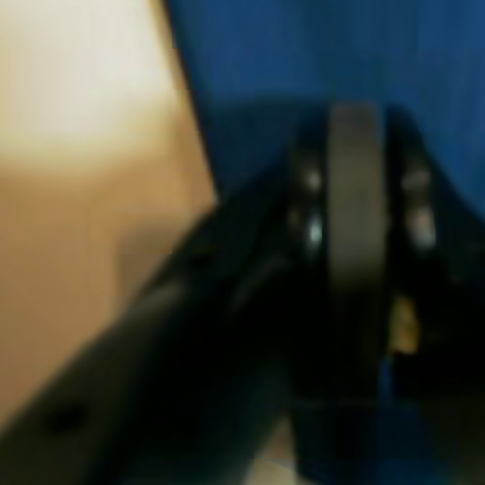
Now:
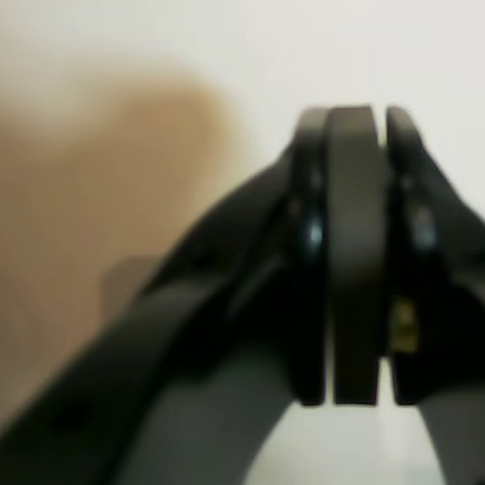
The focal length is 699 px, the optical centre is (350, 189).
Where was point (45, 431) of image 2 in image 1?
on the gripper
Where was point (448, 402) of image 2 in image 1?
on the gripper
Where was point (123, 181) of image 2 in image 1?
out of view
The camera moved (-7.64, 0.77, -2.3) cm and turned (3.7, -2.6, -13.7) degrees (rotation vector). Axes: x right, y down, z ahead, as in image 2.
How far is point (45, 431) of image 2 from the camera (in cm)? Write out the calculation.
Match in image 1: it moves with the camera, so can't triangulate
Depth by eye ~ 6.2 cm
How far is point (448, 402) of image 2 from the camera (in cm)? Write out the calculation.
Match in image 1: it moves with the camera, so can't triangulate
Depth by eye ~ 9.0 cm
